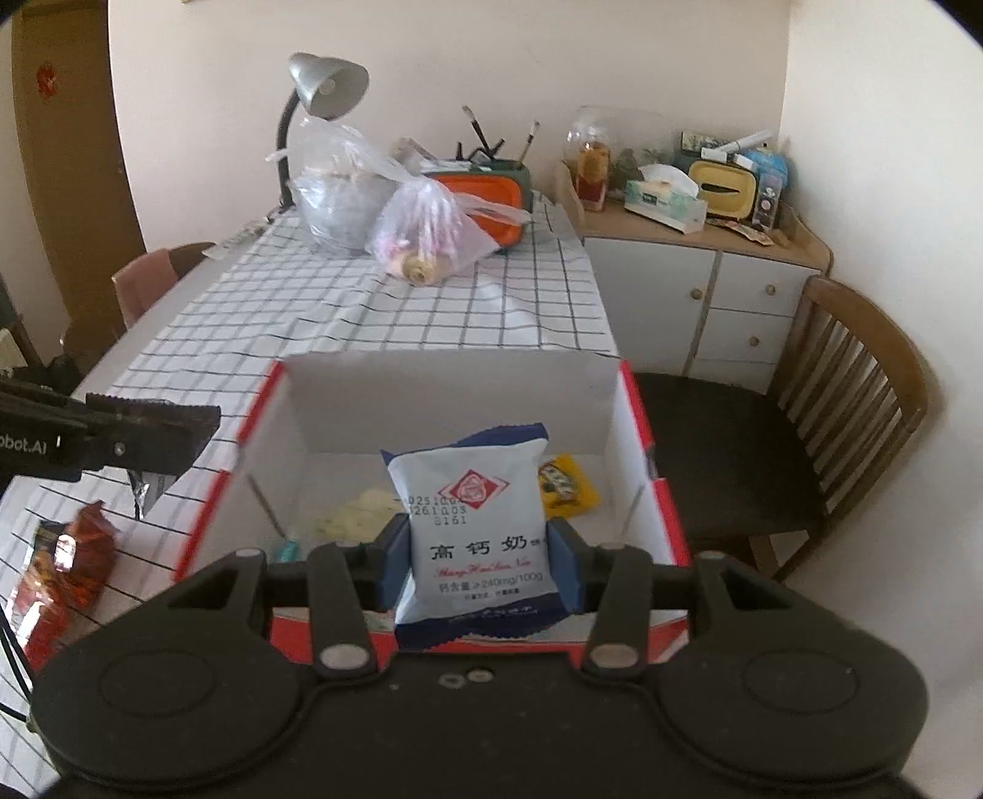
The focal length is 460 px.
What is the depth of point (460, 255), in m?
0.633
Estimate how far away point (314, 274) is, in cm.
71.5
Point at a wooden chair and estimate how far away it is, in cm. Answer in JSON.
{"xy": [847, 417], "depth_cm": 70.5}
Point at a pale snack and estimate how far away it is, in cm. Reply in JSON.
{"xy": [356, 519], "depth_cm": 31.4}
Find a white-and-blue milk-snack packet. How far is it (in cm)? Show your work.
Position in the image: (475, 534)
Edges: (460, 440), (483, 636)
Span in pixels = √((483 − 460)² + (636 − 440)²) = 197 px
Physical span ≈ 6.4 cm
Distance = focal length × physical span / span in pixels = 460 × 6.4 / 197 = 14.9 cm
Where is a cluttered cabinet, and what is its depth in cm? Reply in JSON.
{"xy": [707, 270], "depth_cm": 81.8}
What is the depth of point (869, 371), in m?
0.665
